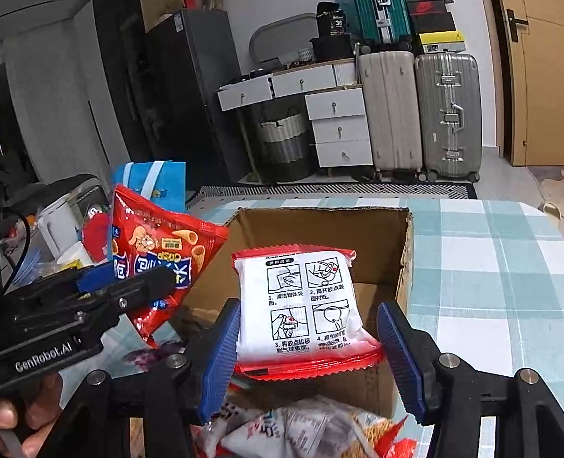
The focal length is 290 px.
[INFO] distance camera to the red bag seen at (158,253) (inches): 7
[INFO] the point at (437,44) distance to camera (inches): 45
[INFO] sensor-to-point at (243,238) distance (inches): 13
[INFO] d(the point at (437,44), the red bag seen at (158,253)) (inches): 66
